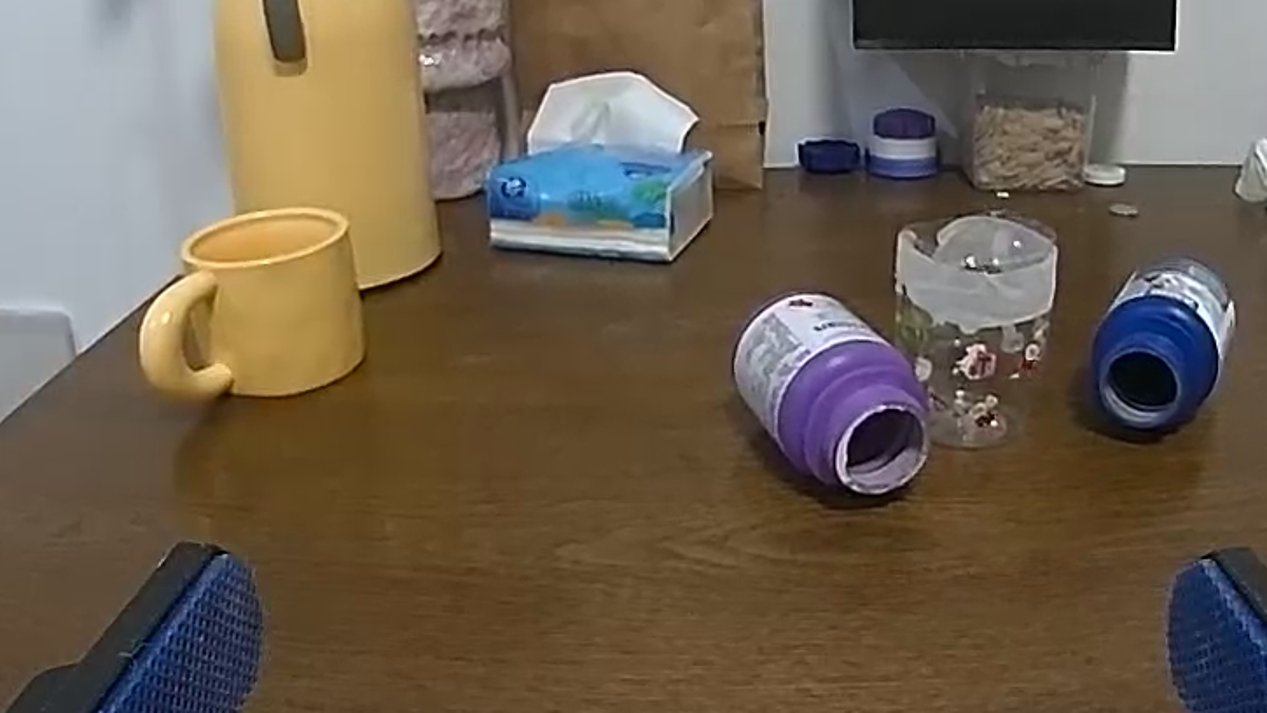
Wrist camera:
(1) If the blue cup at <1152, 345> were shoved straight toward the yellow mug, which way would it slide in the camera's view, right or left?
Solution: left
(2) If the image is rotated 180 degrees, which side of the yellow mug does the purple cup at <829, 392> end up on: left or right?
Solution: left
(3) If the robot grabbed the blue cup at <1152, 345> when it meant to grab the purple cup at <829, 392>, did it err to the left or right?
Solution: right
